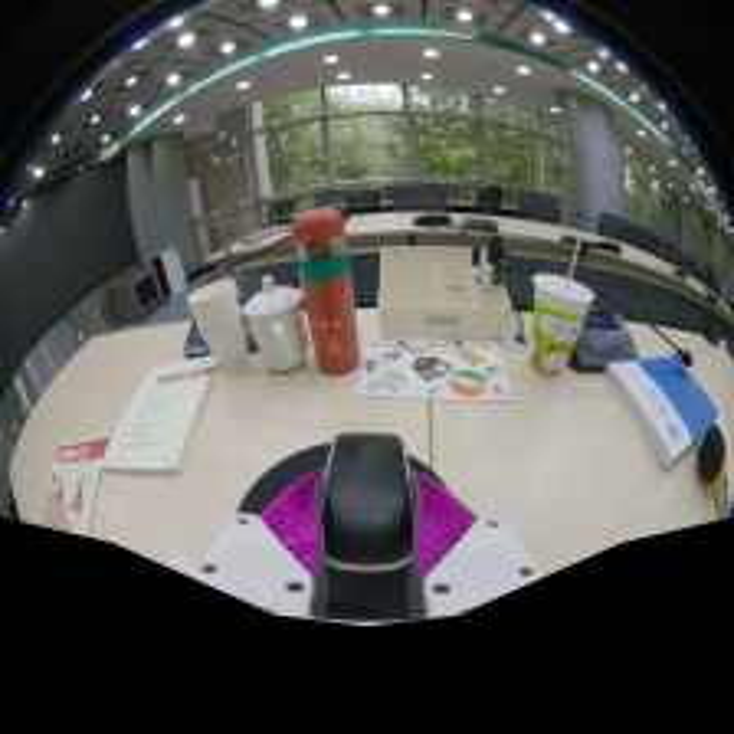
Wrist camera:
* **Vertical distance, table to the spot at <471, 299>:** 0.060 meters.
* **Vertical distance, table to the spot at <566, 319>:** 0.105 meters.
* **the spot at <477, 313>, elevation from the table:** 0.047 meters.
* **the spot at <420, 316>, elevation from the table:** 0.040 meters.
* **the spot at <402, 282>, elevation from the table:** 0.076 meters.
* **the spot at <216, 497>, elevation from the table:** 0.000 meters.
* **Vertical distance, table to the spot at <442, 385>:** 0.000 meters.
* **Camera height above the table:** 0.252 meters.
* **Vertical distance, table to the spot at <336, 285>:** 0.132 meters.
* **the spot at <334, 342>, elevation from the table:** 0.055 meters.
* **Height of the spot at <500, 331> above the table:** 0.017 meters.
